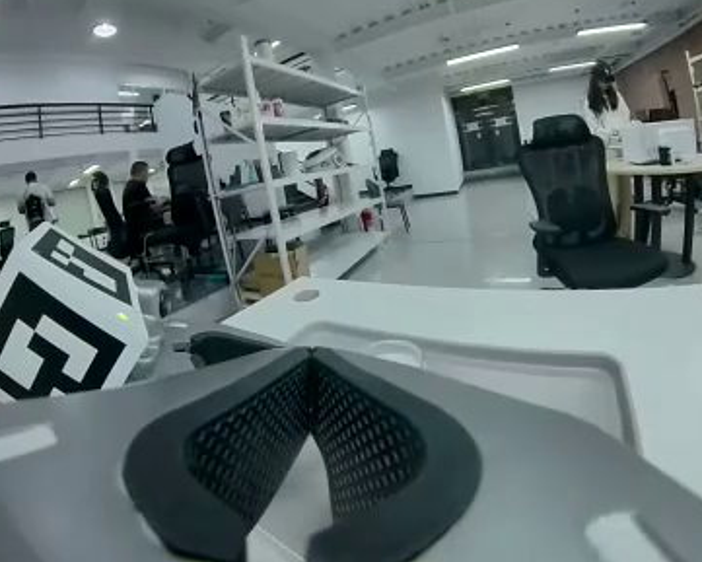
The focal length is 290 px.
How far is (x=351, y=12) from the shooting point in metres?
1.995

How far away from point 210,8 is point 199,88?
78.6 centimetres

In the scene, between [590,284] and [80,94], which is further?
[80,94]

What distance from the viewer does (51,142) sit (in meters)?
3.147

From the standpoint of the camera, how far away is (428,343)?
26.4 cm

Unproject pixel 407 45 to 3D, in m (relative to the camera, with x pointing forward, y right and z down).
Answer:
(2.918, 0.787, -2.888)

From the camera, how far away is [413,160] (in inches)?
167.53

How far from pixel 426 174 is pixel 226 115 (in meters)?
3.529

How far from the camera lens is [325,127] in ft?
5.659

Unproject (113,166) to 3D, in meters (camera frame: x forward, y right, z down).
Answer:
(4.558, -4.857, -2.144)

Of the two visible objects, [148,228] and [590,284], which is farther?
[148,228]

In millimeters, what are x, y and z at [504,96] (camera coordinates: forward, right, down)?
(3850, 2554, -2813)

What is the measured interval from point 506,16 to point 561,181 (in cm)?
296.8

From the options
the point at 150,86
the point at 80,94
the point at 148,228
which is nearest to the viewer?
the point at 148,228

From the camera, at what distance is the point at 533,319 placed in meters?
0.289

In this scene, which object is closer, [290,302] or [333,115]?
[290,302]

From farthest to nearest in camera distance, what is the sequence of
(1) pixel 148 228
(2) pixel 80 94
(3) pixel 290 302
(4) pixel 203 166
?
(2) pixel 80 94
(1) pixel 148 228
(4) pixel 203 166
(3) pixel 290 302

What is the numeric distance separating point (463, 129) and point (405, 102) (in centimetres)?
113.6

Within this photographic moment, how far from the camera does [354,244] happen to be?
2.479 m

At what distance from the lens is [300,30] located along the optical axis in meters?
2.015

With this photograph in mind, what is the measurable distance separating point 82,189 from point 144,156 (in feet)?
5.041

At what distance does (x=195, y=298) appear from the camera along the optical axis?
5.152 ft

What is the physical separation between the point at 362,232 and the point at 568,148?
200.1 centimetres
